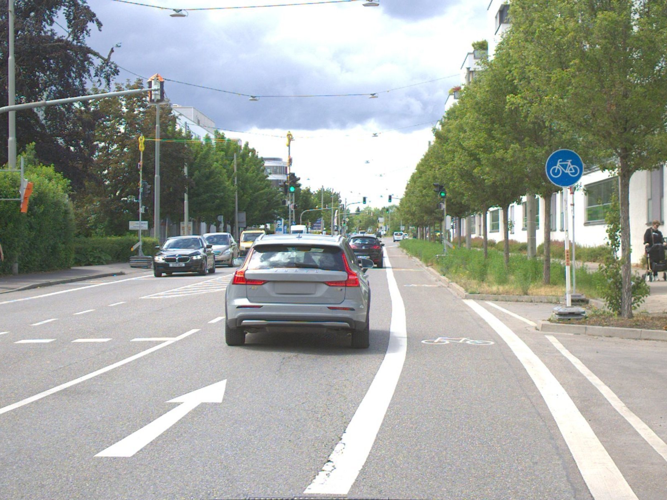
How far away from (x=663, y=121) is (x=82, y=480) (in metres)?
14.9

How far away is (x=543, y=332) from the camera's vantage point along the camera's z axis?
855 inches

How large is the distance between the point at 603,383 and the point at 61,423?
5.76 m

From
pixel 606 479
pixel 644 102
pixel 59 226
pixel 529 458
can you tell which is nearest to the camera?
pixel 606 479

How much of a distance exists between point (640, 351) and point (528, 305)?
1153 cm

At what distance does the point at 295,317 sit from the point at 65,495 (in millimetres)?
9248

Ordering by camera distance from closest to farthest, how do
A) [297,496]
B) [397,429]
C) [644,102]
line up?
1. [297,496]
2. [397,429]
3. [644,102]

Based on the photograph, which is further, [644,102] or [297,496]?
[644,102]

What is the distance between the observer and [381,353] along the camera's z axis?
17.7 m

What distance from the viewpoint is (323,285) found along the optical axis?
56.3ft

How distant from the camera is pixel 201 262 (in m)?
50.9

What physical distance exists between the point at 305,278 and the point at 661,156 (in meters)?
7.27

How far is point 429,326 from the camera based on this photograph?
23.1 metres

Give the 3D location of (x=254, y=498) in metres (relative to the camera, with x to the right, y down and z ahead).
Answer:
(-0.43, 1.35, 7.82)

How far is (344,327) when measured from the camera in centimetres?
1709

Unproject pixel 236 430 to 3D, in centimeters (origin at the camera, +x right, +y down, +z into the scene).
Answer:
(-71, 132, 1048)

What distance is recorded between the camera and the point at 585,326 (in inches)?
845

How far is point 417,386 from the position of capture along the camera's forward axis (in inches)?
543

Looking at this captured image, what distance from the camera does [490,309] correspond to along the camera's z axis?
2828cm

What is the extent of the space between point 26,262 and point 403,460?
3924 cm

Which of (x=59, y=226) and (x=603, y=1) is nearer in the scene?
(x=603, y=1)

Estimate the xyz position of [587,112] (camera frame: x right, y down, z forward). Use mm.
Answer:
(3694, -1993, 20865)

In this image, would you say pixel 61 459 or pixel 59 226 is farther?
pixel 59 226
